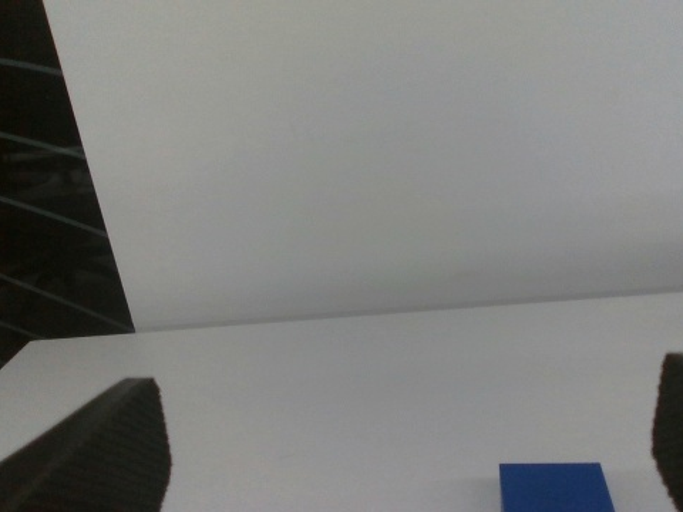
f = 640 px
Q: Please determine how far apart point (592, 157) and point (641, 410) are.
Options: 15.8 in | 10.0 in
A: 10.0 in
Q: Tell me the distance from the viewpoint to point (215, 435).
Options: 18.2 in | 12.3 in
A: 18.2 in
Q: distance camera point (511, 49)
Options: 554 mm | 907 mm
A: 554 mm
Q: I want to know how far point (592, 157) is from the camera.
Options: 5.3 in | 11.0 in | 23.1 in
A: 23.1 in
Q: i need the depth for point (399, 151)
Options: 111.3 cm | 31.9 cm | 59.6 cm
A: 59.6 cm
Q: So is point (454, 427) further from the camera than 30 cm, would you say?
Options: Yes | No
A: Yes
